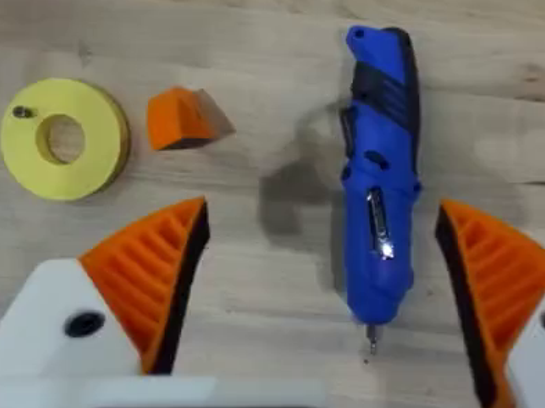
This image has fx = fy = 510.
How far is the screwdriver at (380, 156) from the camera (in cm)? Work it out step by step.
Physical size ≈ 20.3 cm
Endpoints: (380, 28), (380, 324)
Apparent size = 324 - 28 = 296 px
Depth = focal length × physical size / apparent size = 510 × 20.3 / 296 = 35.0 cm
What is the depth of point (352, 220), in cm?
34.9
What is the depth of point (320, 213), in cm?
38.5
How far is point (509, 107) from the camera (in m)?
0.374
